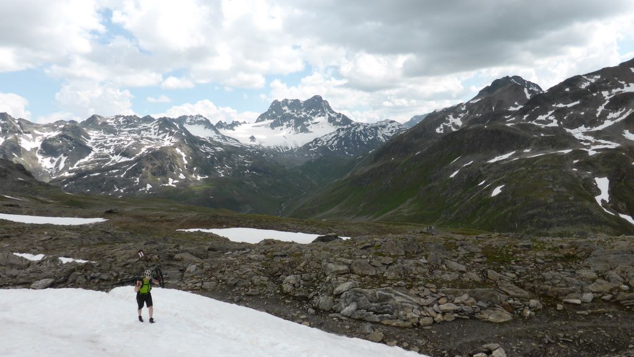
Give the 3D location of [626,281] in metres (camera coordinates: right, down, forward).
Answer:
(20.78, 6.93, 21.53)

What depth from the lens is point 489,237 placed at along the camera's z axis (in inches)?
1485

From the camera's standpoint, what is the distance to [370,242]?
1260 inches

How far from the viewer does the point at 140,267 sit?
28.6m

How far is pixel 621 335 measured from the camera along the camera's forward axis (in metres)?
17.4

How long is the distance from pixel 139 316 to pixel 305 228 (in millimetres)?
52212

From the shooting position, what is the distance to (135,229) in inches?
2175

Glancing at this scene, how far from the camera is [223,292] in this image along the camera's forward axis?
958 inches

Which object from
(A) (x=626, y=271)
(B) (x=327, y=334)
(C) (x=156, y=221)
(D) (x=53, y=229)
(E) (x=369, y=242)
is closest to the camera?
(B) (x=327, y=334)

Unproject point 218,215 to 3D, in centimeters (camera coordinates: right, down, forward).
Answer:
(-2225, 830, 7219)

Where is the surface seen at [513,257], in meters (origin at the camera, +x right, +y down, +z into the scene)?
(16.49, 6.62, 26.88)

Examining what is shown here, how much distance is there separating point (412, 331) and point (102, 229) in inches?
1892

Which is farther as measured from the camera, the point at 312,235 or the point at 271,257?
the point at 312,235

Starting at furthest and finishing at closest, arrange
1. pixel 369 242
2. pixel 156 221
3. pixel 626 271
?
pixel 156 221 > pixel 369 242 > pixel 626 271

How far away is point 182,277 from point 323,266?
12.0 m

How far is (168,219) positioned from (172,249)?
43.0 m

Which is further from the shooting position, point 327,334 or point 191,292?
point 191,292

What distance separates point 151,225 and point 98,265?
120 ft

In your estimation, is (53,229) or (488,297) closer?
(488,297)

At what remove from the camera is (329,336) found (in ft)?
60.7

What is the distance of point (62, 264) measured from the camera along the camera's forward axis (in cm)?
2895

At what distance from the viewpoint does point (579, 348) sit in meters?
16.9

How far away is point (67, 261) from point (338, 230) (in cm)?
5251
